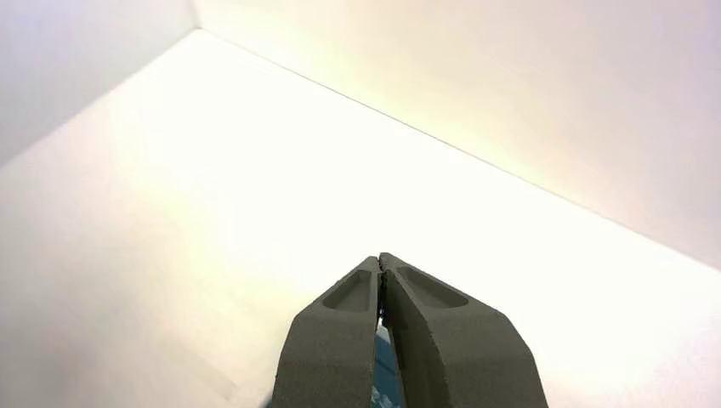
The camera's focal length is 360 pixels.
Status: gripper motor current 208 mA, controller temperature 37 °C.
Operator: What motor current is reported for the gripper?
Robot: The reported gripper motor current is 208 mA.
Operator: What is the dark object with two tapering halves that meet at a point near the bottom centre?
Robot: It is a gripper, with its two jaws nearly closed.
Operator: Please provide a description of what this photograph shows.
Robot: The photograph shows the dark jaws of a gripper pointing towards plain, brightly lit pale surfaces that meet along straight edges, with a little blue visible between the jaws.
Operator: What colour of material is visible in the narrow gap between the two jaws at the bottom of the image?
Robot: Blue, with some white.
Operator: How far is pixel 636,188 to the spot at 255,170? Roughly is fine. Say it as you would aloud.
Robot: Fifty-eight centimetres
